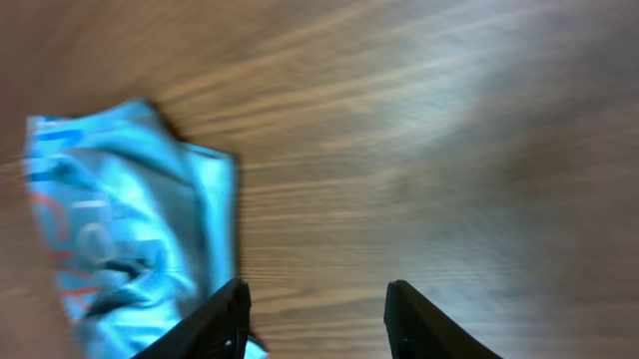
forward reach from the jaw tips to the crumpled sky-blue T-shirt at (x=111, y=229) ... 15.0 cm
